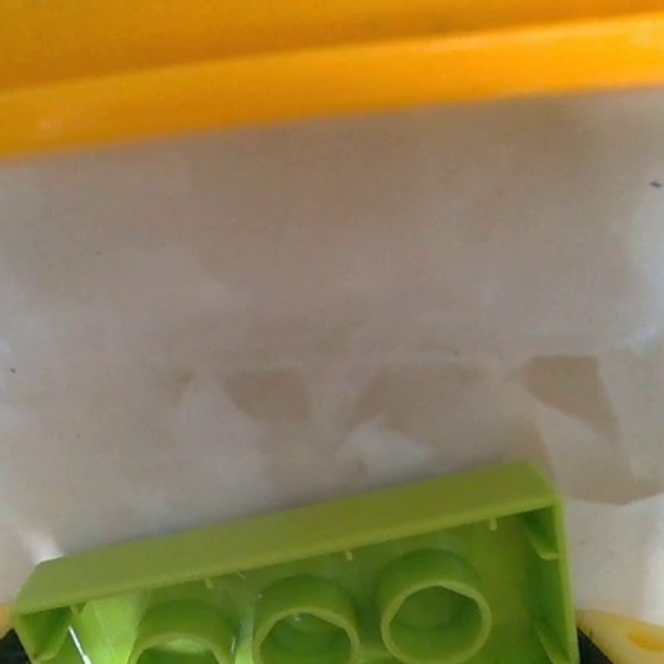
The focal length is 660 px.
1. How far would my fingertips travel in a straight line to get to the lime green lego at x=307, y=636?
11mm.
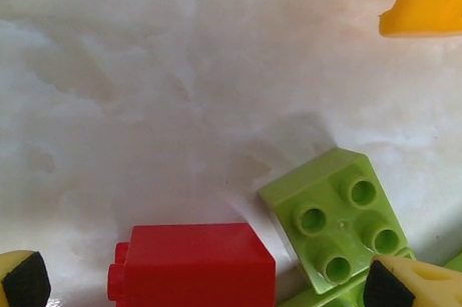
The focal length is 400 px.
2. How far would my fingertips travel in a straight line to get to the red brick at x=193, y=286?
7mm.
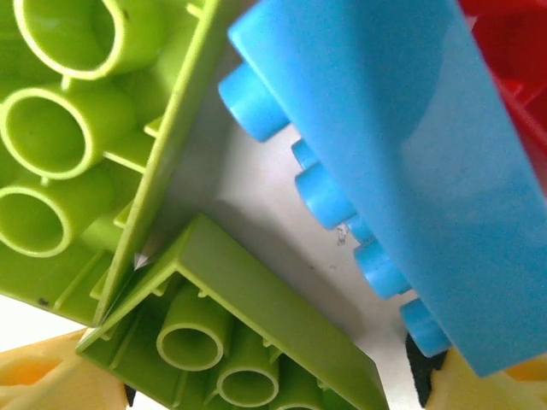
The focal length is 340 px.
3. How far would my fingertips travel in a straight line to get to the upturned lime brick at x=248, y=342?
22mm.
